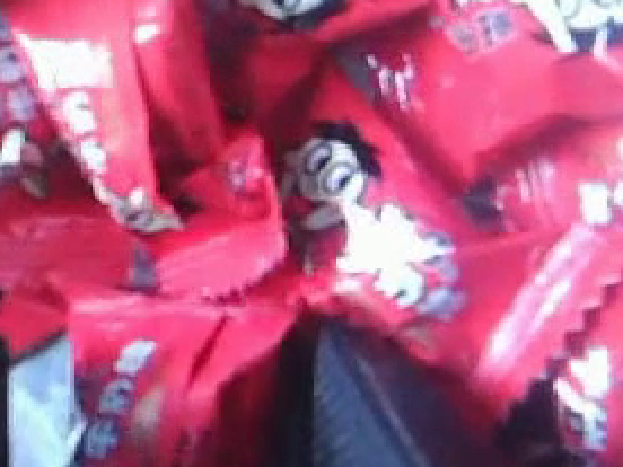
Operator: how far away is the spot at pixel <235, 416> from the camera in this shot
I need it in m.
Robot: 0.113 m
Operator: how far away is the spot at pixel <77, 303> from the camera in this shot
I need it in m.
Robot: 0.123 m
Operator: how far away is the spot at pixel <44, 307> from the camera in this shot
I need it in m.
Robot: 0.133 m
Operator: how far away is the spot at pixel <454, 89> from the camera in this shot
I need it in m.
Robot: 0.115 m
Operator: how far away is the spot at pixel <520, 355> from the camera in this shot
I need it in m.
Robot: 0.111 m
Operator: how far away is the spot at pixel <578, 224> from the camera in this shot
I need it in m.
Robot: 0.114 m
